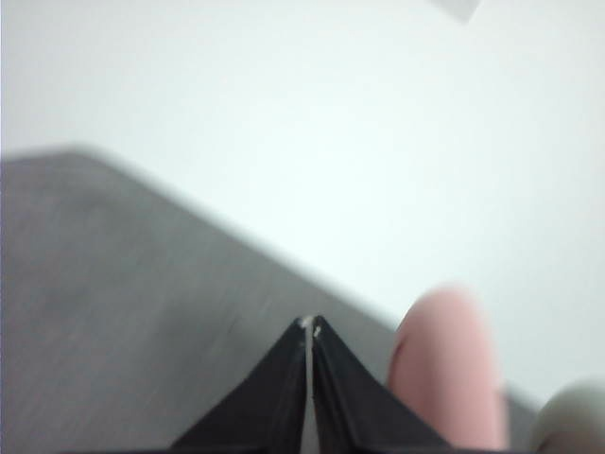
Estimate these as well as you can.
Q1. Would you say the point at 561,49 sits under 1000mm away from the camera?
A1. yes

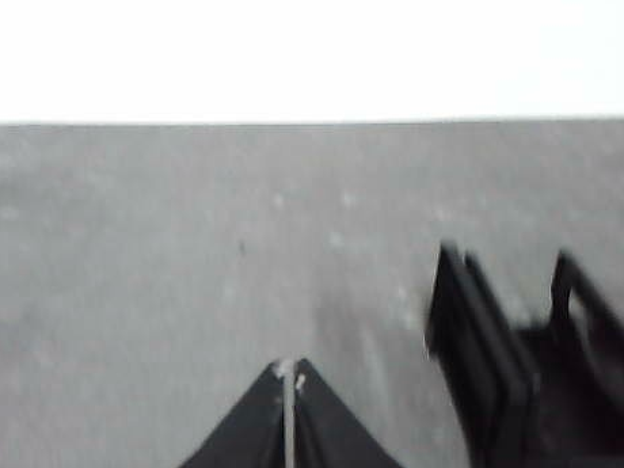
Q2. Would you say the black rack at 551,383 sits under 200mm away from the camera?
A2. no

